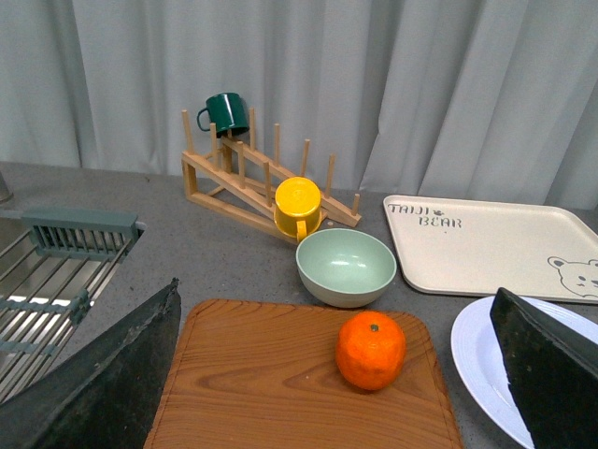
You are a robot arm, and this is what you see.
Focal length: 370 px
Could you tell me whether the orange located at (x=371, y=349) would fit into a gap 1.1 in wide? no
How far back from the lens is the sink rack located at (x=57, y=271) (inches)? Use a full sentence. From the lens, the sink rack located at (x=57, y=271) is about 25.2 in away.
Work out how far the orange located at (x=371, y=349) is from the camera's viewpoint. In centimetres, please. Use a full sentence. The distance from the camera to the orange located at (x=371, y=349) is 36.4 cm.
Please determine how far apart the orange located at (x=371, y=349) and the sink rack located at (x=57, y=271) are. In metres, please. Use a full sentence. Measured point to point, the orange located at (x=371, y=349) and the sink rack located at (x=57, y=271) are 0.564 m apart.
